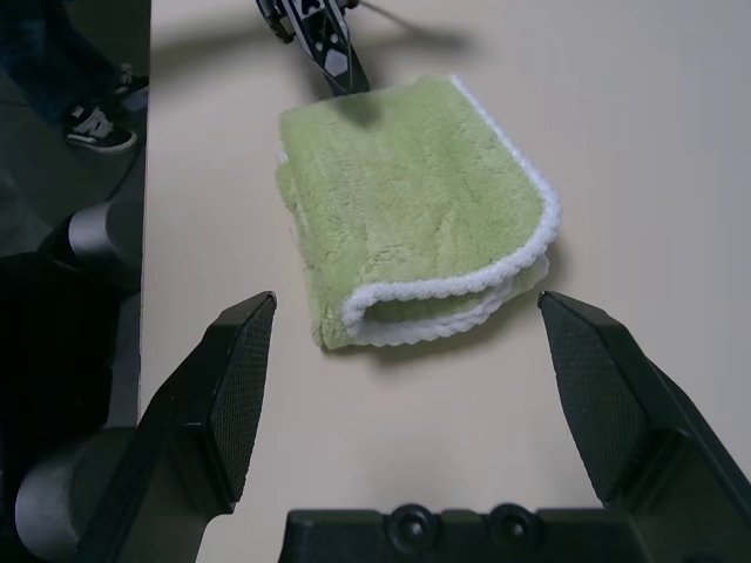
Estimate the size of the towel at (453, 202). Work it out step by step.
True span ≈ 13.3 cm
Edge pixels: (296, 239), (545, 181)
Span in pixels = √((545 - 296)² + (239 - 181)²) = 256 px
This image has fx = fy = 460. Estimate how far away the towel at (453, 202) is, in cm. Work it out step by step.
Distance from the camera = focal length × true span / span in pixels = 460 × 13.3 / 256 = 23.9 cm
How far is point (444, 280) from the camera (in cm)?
21.7
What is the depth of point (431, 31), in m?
0.33
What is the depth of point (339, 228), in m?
0.23
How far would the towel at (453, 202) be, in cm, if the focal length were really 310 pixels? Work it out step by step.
Distance from the camera = focal length × true span / span in pixels = 310 × 13.3 / 256 = 16.1 cm
